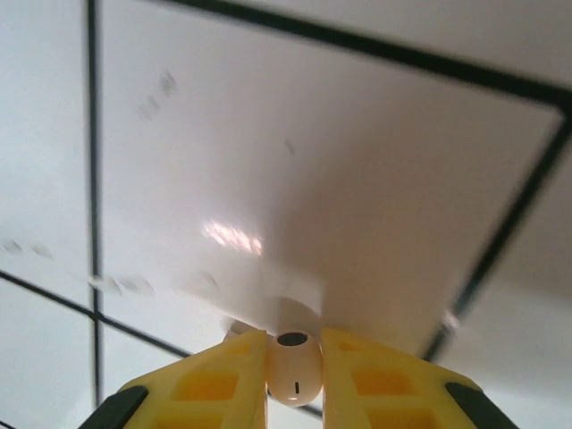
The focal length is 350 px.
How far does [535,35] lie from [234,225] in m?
0.07

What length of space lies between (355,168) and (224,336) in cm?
6.5

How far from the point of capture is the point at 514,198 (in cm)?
6.9

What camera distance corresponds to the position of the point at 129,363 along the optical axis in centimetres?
12.5

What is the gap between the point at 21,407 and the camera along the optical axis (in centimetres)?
16.2

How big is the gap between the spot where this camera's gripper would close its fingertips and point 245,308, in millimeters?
17

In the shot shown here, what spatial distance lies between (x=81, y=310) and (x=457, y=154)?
0.12m

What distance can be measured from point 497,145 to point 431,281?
3.2cm

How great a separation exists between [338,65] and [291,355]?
6.6 cm

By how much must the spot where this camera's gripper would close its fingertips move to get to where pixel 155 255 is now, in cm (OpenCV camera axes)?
(-4.0, -2.4, 0.8)

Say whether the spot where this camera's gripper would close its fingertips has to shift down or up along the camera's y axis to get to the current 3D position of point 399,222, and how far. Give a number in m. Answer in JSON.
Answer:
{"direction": "up", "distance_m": 0.034}

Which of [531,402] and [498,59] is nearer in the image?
[498,59]

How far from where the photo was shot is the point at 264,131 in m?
0.08

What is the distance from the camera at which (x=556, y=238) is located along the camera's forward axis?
0.228 ft

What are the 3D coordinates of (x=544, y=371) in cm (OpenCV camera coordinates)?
(6.0, 3.6, 8.1)

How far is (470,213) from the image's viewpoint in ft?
0.24

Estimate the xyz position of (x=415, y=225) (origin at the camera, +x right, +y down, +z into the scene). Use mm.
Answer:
(28, 2, 77)

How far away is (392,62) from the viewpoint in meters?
0.07

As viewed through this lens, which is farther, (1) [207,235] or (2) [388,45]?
(1) [207,235]

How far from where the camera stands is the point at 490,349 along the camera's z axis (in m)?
0.08

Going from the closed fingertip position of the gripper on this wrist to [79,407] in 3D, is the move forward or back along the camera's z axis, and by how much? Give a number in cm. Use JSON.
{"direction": "forward", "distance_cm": 5.4}

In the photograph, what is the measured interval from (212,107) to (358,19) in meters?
0.04

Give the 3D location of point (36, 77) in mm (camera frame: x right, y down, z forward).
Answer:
(-63, -36, 89)

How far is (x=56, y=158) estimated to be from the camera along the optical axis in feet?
0.32

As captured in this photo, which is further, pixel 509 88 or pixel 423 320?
pixel 423 320
